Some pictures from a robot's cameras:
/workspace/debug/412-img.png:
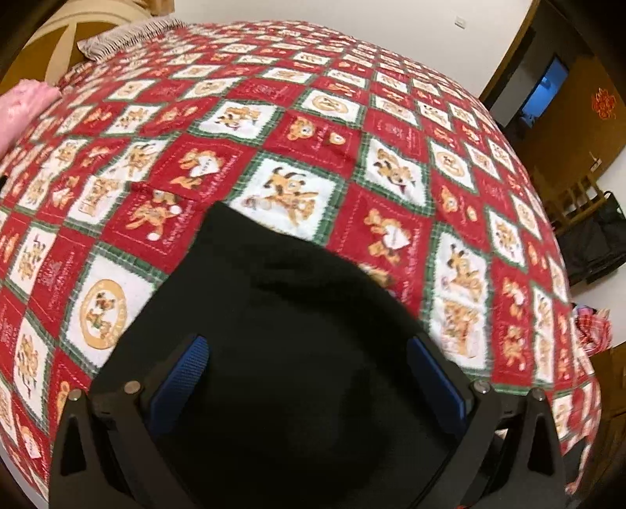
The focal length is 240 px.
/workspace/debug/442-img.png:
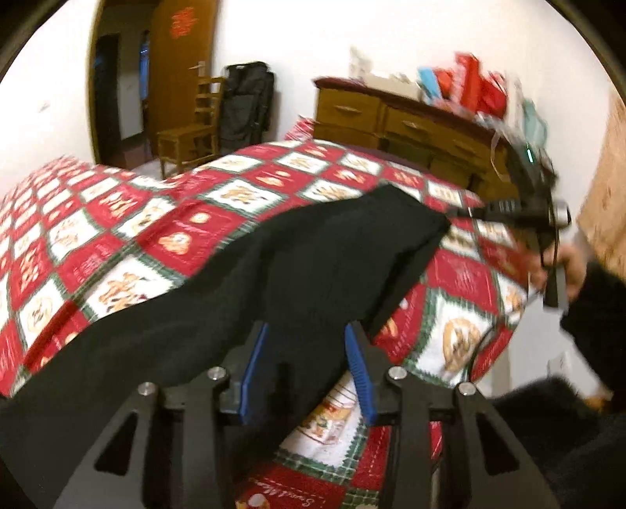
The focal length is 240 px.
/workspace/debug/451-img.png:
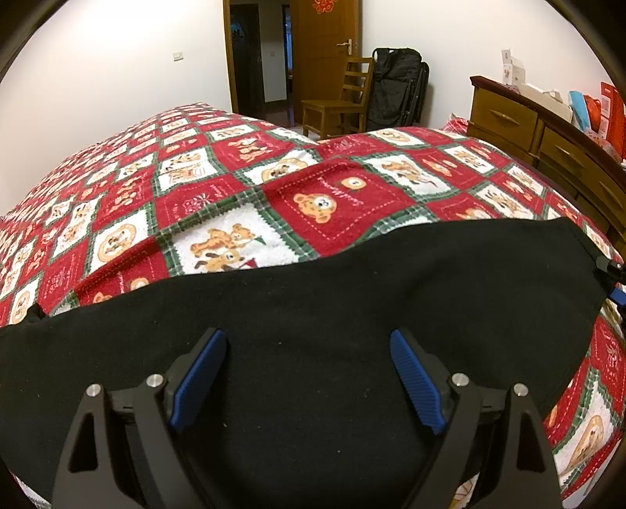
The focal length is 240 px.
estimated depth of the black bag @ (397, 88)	48.2 in
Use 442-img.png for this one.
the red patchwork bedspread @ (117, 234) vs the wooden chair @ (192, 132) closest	the red patchwork bedspread
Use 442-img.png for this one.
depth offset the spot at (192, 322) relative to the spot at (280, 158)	-11.2 in
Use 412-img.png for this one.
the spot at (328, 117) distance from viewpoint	10.2 in
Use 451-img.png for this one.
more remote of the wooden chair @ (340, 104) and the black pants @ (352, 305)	the wooden chair
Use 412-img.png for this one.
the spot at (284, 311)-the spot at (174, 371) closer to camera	the spot at (174, 371)
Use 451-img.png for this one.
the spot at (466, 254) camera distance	4.6 in
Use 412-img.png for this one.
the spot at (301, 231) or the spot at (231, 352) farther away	the spot at (301, 231)
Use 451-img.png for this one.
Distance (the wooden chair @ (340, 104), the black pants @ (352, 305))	75.3 in
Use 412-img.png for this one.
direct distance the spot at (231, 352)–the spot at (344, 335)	2.8 in
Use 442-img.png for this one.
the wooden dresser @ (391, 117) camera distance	32.7 in
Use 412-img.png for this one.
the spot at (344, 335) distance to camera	5.9 in
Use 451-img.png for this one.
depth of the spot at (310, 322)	4.3 in
